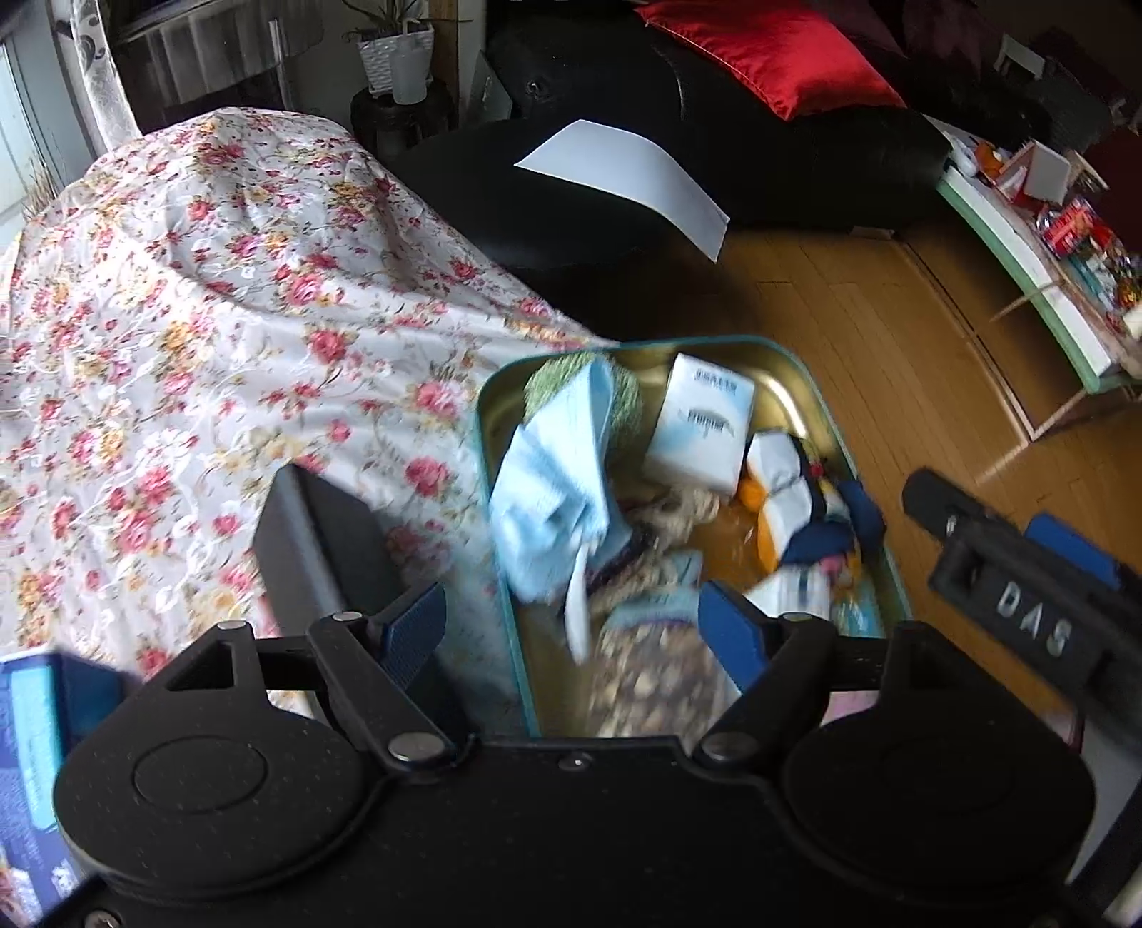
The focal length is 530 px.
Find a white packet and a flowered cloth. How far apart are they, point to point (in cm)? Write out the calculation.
White packet: pixel (704, 422), depth ≈ 27.8 cm
Flowered cloth: pixel (215, 343), depth ≈ 27.7 cm
Difference across the image ≈ 30.4 cm
Depth difference = 27.8 − 27.7 = 0.1 cm
Total distance = √(difference across the image² + depth difference²) = √(30.4² + 0.1²) = 30.4 cm
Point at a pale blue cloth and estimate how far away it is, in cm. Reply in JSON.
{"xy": [550, 486], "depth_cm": 18.8}
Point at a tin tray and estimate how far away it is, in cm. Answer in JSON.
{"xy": [786, 357], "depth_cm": 30.2}
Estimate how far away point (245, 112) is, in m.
0.41
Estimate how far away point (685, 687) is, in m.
0.20
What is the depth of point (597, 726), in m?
0.20
